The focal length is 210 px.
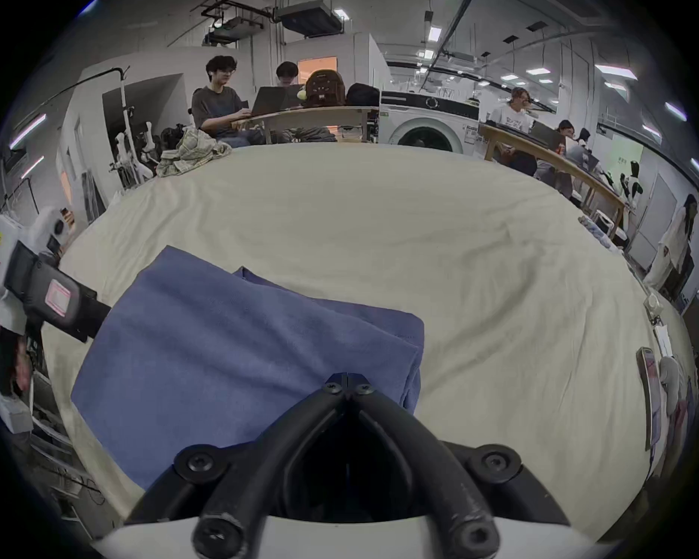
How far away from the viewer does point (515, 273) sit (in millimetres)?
193

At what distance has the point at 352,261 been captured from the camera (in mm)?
204

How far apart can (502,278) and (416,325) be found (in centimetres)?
12.5

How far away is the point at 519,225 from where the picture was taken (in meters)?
0.272

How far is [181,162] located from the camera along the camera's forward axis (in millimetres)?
589

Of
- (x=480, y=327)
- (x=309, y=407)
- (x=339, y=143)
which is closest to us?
(x=309, y=407)

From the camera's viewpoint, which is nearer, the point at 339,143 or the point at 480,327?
the point at 480,327

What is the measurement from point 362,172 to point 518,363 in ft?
1.346

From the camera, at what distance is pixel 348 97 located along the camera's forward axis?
99.3 centimetres

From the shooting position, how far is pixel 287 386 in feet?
0.357

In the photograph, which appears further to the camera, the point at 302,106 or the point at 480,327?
the point at 302,106

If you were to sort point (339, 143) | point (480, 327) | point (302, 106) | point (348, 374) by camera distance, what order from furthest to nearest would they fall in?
point (302, 106), point (339, 143), point (480, 327), point (348, 374)

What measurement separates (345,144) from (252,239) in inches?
27.24

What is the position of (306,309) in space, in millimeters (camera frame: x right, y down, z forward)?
(-27, 19, 130)

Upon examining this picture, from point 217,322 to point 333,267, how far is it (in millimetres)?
112

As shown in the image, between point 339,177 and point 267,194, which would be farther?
point 339,177

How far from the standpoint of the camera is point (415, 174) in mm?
411

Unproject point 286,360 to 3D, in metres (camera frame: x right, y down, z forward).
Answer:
(-0.037, 0.048, 0.116)

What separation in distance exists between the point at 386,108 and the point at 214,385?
4.476ft

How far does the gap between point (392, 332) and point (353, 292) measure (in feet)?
0.167

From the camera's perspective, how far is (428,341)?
143 mm

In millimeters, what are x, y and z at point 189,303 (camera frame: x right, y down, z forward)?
(-119, 18, 129)

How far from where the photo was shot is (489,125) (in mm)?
852
